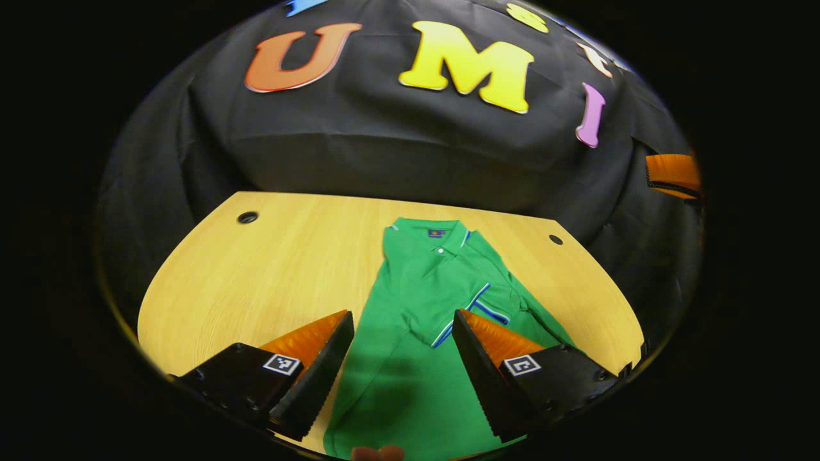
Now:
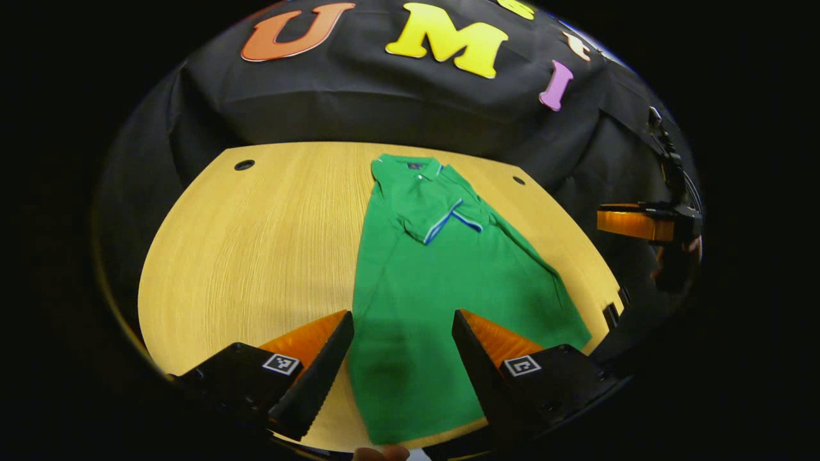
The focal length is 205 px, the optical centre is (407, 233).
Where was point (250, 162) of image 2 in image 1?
[254, 214]
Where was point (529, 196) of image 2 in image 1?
[567, 260]
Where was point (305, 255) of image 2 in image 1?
hidden
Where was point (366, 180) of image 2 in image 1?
[375, 254]
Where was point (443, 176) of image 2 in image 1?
[469, 247]
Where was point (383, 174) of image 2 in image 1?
[395, 249]
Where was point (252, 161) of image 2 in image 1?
[257, 213]
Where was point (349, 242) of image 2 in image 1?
hidden
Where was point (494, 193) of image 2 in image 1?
[528, 262]
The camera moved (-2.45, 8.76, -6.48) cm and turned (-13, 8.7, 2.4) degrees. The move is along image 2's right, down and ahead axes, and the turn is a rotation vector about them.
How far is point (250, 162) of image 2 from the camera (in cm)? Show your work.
In image 1: (254, 214)
Lens distortion: too large to triangulate
Estimated depth ≈ 37.4 cm
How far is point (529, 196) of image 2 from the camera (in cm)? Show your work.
In image 1: (567, 260)
Lens distortion: too large to triangulate
Estimated depth ≈ 53.8 cm
